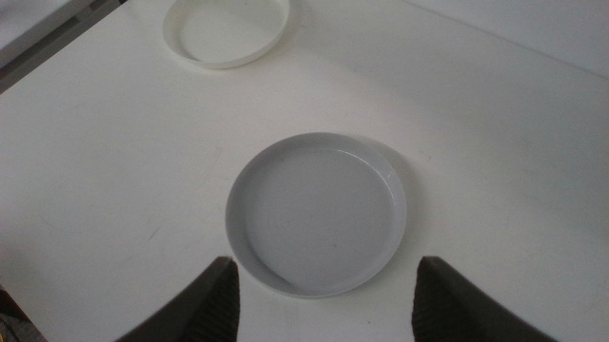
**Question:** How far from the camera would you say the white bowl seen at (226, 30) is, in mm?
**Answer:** approximately 620 millimeters

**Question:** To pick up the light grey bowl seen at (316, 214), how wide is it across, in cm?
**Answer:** approximately 18.3 centimeters

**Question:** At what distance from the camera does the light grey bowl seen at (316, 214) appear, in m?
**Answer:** approximately 0.444 meters

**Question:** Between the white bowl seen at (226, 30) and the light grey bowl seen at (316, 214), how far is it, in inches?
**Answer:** approximately 12.9 inches

